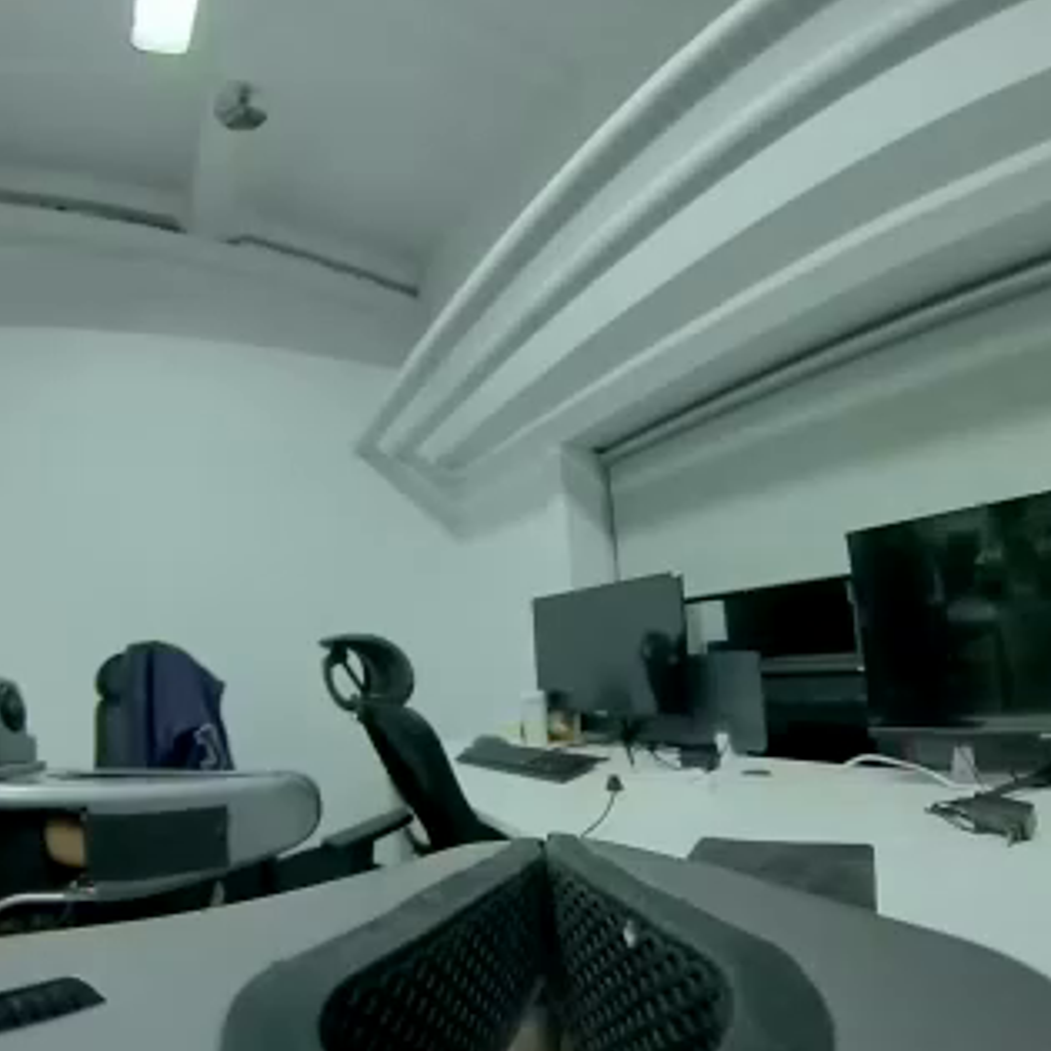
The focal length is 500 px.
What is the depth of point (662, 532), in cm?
163.0
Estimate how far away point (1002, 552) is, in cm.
58.2
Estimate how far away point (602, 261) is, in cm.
109.8
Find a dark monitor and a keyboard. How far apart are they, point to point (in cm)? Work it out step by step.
Dark monitor: at (605, 645), depth ≈ 132.2 cm
Keyboard: at (502, 759), depth ≈ 126.2 cm
Difference in the image plane ≈ 39.8 cm
Depth difference = 132.2 - 126.2 = 6.0 cm
Distance = sqrt(difference in the image plane^2 + depth difference^2) = sqrt(39.8^2 + 6.0^2) = 40.2 cm
